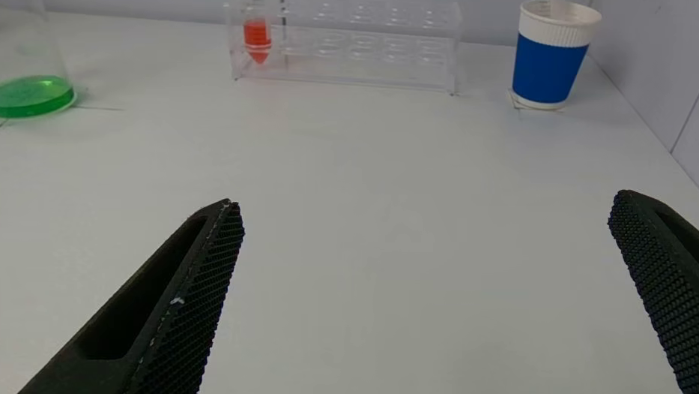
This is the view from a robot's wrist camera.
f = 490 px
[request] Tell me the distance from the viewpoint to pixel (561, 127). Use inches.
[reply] 18.3 inches
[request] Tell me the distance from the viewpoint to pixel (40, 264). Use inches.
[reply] 12.0 inches
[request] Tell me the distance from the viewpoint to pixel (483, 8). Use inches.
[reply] 25.7 inches
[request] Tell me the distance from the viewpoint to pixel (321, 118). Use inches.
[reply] 18.4 inches
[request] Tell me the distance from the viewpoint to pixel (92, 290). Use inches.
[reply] 11.3 inches
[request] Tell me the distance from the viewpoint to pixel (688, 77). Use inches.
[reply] 16.2 inches
